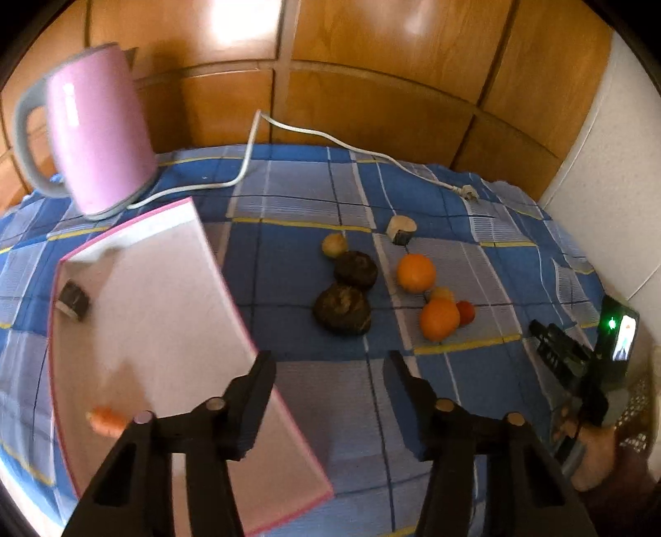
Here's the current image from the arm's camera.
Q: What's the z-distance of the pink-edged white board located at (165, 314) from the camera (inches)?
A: Around 7.5 inches.
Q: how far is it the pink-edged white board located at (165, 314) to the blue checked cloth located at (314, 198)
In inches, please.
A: About 8.9 inches apart.
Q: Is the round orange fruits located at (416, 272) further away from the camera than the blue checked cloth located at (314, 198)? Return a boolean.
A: false
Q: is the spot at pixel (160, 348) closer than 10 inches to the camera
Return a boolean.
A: true
